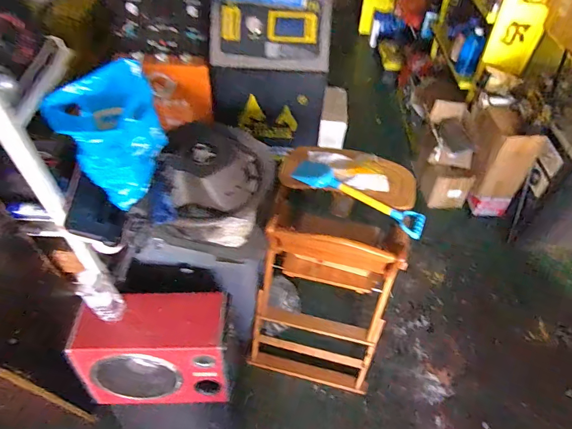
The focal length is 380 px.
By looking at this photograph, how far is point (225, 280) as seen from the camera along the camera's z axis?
1360mm

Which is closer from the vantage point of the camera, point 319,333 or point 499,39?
point 319,333

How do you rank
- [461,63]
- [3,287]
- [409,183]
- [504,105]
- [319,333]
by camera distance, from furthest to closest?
[461,63], [504,105], [319,333], [409,183], [3,287]

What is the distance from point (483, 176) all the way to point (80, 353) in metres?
2.12

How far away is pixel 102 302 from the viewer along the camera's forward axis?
101.5 cm

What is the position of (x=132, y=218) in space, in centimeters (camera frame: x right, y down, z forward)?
(-42.0, 1.0, 105.1)

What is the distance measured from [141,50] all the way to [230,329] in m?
1.41

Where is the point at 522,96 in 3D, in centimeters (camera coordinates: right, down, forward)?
(119.0, -59.3, 193.2)

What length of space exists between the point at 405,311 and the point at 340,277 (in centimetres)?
72.7

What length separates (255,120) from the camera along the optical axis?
1.97m

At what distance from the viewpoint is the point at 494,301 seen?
2.28m

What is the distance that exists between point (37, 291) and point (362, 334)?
3.968 ft

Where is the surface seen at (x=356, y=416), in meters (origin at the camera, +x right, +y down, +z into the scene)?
(0.300, 0.861, 1.643)

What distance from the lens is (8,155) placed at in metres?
0.89

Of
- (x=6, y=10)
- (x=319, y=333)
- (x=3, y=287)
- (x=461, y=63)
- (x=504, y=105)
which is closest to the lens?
(x=6, y=10)

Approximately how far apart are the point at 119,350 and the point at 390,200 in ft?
3.23

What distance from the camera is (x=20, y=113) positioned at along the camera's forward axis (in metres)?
0.88

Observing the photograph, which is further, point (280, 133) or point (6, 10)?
point (280, 133)

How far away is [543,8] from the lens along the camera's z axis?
6.227ft

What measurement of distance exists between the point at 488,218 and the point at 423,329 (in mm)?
838

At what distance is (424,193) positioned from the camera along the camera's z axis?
237.9 centimetres

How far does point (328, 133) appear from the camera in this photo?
2.41 meters

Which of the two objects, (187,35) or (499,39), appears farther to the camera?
(499,39)
